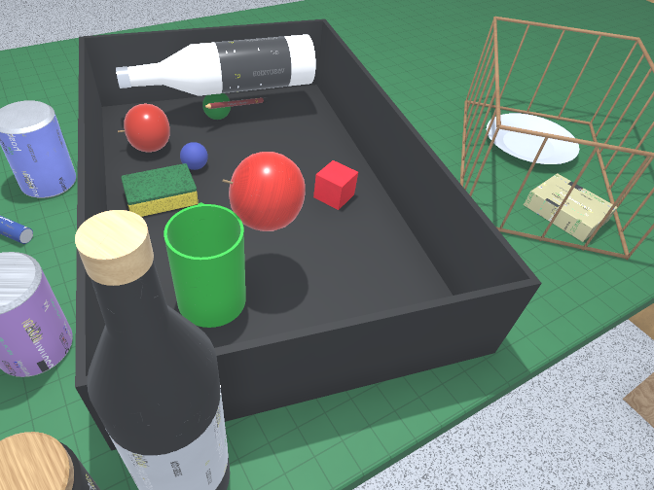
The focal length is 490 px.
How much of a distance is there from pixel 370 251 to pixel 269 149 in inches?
9.93

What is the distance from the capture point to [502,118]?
33.85 inches

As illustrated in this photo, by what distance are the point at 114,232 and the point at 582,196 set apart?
67.6cm

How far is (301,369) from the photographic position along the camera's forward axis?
42.9 centimetres

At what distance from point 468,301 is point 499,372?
0.444 ft

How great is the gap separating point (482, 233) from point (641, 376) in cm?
142.6

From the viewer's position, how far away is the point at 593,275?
64.1cm

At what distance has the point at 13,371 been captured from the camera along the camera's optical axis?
0.45m

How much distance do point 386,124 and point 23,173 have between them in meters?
0.48

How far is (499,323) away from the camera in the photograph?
49.1cm

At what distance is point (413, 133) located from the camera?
61.1cm

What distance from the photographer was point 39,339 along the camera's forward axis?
17.07 inches

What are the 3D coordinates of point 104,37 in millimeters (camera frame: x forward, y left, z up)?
(723, 342, 320)

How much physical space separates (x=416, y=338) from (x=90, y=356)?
0.927ft

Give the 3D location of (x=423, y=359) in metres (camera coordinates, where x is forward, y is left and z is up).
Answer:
(0.495, -0.096, -0.114)

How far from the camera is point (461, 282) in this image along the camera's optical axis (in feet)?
1.86

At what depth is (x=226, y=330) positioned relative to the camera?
0.52 metres

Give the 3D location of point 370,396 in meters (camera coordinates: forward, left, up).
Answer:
(0.491, -0.043, -0.151)
